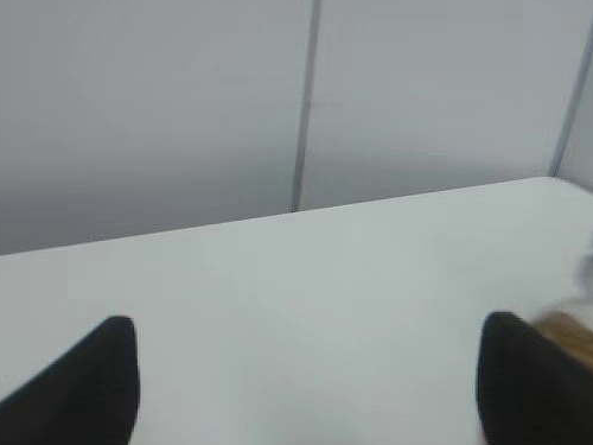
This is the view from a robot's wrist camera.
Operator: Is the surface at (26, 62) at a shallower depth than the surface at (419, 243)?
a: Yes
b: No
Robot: a: Yes
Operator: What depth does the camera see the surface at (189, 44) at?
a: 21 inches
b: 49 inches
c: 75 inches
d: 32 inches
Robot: a: 21 inches
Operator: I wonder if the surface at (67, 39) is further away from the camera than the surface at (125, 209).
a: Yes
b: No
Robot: b: No
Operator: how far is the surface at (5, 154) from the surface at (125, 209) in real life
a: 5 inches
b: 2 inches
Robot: a: 5 inches
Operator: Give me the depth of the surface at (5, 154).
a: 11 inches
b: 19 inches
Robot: b: 19 inches
